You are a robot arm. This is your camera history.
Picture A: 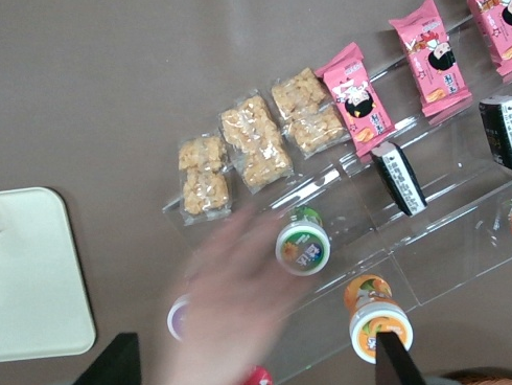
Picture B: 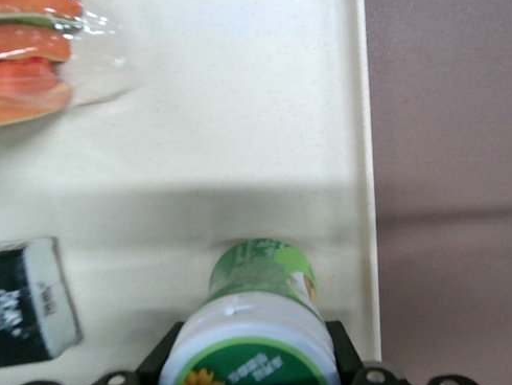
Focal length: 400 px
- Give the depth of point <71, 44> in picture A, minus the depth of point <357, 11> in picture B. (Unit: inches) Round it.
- 15 in
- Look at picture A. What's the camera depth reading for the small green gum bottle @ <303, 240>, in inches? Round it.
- ~16 in
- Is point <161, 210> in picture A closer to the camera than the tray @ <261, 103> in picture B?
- no
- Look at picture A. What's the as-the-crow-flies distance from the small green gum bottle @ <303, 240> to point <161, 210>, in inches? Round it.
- ~10 in
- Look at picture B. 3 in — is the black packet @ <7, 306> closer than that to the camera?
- no
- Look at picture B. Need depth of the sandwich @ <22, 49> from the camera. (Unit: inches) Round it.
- ~6 in
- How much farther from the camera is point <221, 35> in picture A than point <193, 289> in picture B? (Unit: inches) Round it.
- 13 in
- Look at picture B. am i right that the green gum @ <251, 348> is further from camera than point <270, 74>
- no
